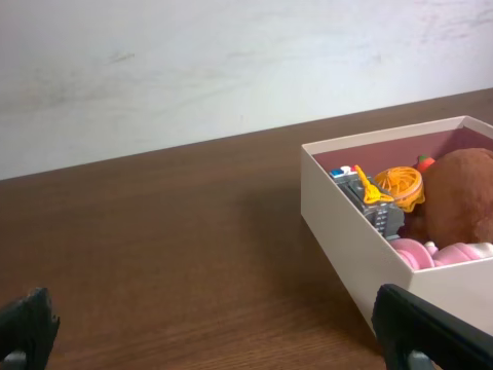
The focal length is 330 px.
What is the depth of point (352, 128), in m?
0.59
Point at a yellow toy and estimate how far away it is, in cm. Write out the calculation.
Position in the image: (397, 180)
Edges: (389, 169), (421, 202)
Span in the image = sqrt((421 - 389)^2 + (202 - 169)^2) = 46 px
Actual span ≈ 4.4 cm
Distance from the camera = focal length * actual span / span in the image = 330 * 4.4 / 46 = 31.6 cm
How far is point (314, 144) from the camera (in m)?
0.36
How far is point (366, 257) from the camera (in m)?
0.26
